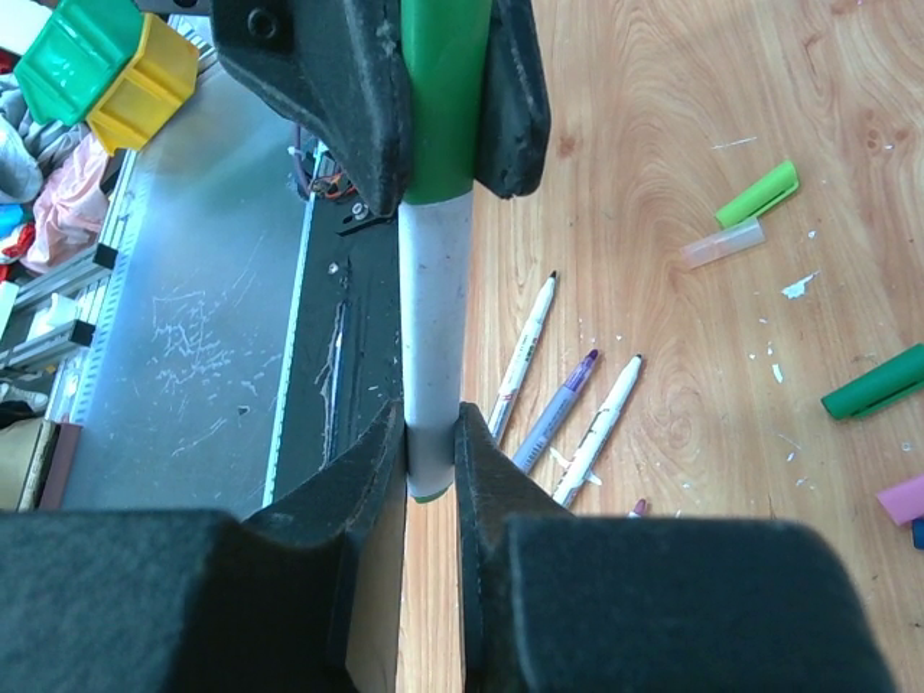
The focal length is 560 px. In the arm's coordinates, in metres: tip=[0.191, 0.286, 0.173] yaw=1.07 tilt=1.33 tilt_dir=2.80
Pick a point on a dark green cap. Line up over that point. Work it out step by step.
Dark green cap: at (897, 378)
Spot straight below the gripper: (619, 498)
Gap right in the picture ~ 0.121 m
Gap up in the picture ~ 0.035 m
Picture right, in the arm's axes = (cos(yaw), sin(yaw)) = (cos(1.07), sin(1.07)) = (0.480, 0.877)
Picture up, in the arm's axes = (-sin(yaw), cos(yaw)) = (-0.877, 0.480)
Move = gap right * picture right + gap up * picture up = 0.121 * (0.480, 0.877) + 0.035 * (-0.877, 0.480) = (0.027, 0.123) m
New position = tip + move = (0.191, 0.286) + (0.027, 0.123) = (0.218, 0.409) m
Distance to move = sqrt(0.027**2 + 0.123**2) = 0.126 m
Lined up before the move (within 0.02 m)? 0.126 >= 0.02, so no
